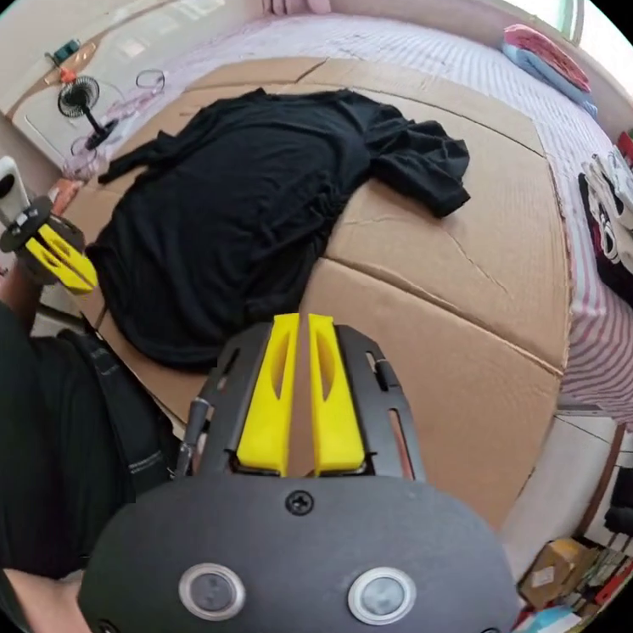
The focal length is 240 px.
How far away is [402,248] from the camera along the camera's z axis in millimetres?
262

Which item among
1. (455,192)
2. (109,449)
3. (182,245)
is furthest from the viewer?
(182,245)

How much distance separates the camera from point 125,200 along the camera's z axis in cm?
34.2

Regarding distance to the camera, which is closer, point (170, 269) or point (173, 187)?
point (170, 269)

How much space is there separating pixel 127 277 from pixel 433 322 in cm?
42.5

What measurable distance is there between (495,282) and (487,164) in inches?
9.44

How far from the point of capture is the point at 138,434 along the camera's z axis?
228mm

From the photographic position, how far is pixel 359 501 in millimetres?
44

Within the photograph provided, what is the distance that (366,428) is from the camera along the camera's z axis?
2.62 inches

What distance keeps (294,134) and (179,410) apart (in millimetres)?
451

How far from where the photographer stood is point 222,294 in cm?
26.5

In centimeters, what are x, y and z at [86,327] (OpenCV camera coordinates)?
(-40.2, 1.9, 29.8)

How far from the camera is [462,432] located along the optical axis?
19.9cm

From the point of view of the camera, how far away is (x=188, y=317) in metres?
0.26

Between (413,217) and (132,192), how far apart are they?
503mm

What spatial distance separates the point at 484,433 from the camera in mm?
195

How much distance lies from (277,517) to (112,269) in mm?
445

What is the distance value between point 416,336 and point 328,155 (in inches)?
11.18

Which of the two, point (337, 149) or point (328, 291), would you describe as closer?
point (328, 291)

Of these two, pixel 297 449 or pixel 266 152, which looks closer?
pixel 297 449

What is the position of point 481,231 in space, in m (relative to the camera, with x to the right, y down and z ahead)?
(0.217, -0.110, 0.259)

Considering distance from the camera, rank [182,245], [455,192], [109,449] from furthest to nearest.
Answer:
[182,245] > [455,192] > [109,449]

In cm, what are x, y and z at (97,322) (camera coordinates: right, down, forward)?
(-37.0, 1.0, 29.7)
